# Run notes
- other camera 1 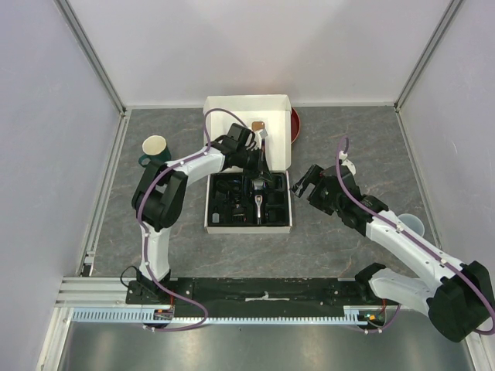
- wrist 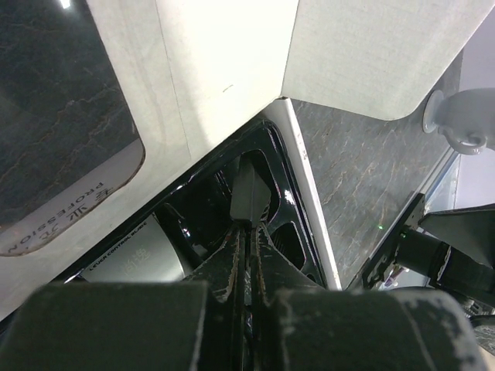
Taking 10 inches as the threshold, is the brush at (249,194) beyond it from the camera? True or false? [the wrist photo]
False
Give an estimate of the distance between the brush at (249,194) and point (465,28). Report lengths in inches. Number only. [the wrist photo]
3.6
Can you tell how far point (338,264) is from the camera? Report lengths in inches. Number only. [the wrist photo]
15.2
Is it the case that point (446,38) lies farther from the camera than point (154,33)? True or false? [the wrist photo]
True
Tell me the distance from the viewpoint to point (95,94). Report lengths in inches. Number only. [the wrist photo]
5.6
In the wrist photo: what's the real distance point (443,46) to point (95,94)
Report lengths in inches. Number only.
5.6
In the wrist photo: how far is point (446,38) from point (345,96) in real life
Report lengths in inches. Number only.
1.6
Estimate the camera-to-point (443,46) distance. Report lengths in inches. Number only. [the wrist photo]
3.6
